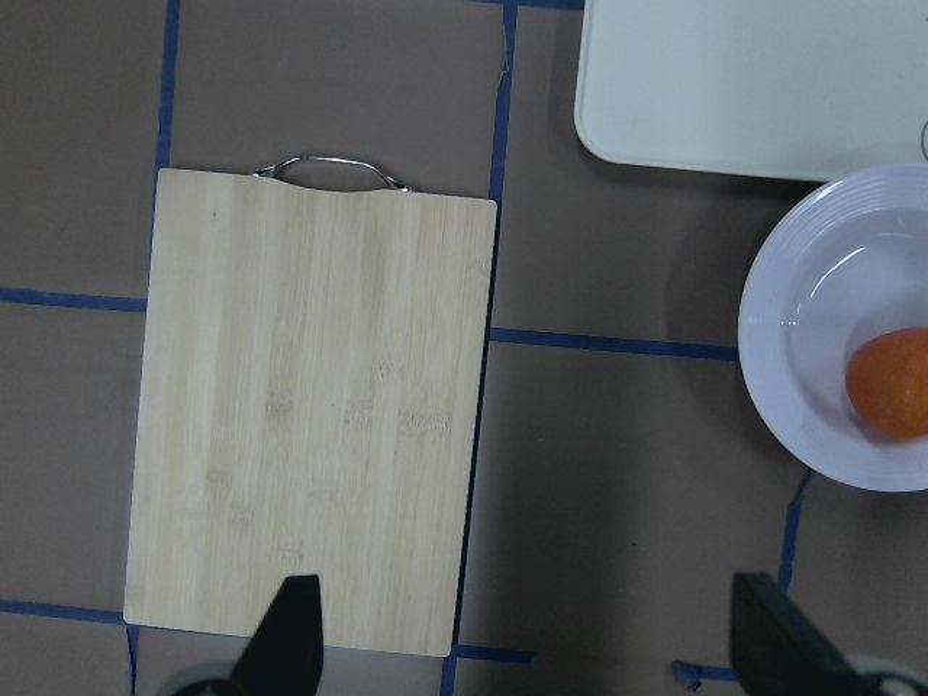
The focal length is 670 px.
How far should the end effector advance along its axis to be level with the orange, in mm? 278 mm forward.
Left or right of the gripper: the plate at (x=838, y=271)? Right, that's it.
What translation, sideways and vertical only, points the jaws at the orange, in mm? Needs 262 mm to the right and 15 mm up to point at the orange.
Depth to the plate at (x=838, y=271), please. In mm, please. It's about 478 mm away.
